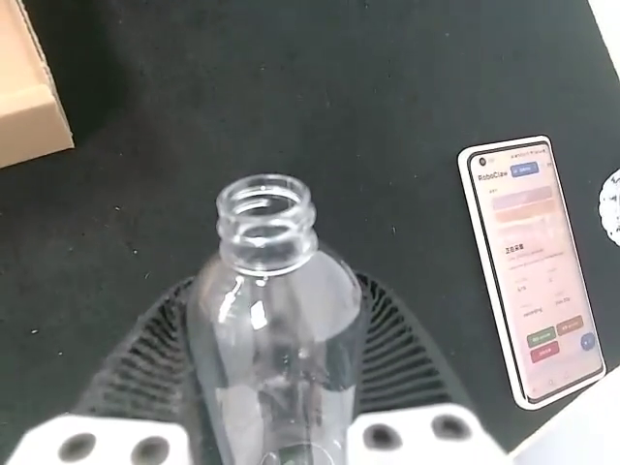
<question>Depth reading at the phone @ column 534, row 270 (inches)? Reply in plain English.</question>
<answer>Approximately 10.5 inches.</answer>
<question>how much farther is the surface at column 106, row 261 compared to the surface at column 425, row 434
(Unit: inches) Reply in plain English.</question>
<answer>4.8 inches behind.</answer>
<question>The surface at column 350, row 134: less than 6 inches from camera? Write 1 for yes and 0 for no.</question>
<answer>0</answer>
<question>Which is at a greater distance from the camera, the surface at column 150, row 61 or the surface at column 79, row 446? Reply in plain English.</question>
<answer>the surface at column 150, row 61</answer>
